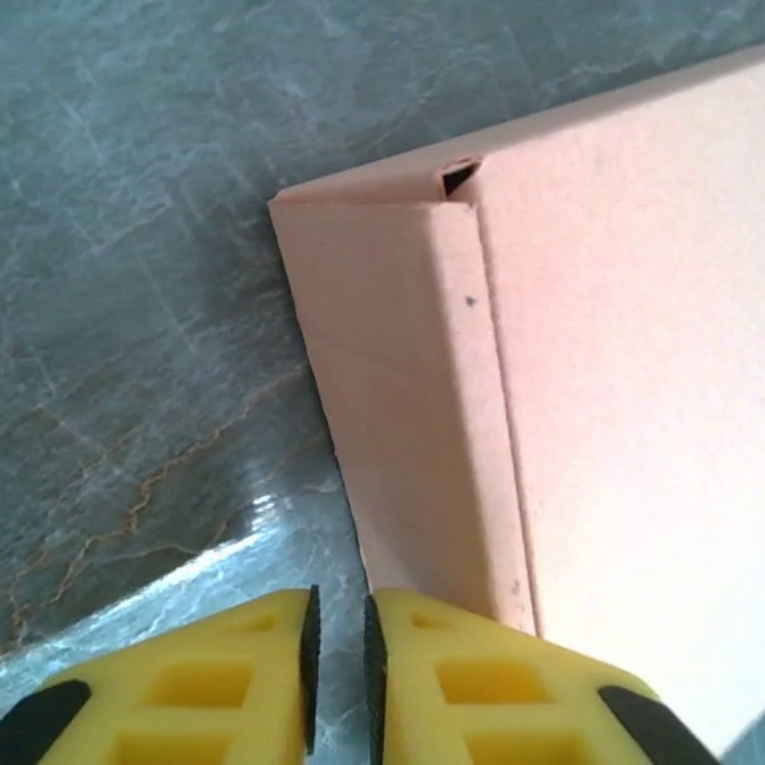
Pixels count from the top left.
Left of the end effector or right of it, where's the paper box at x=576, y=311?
right
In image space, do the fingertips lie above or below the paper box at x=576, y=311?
below
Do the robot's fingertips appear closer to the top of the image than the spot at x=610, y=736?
yes
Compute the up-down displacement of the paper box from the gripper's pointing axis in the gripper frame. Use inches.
up by 1.9 inches
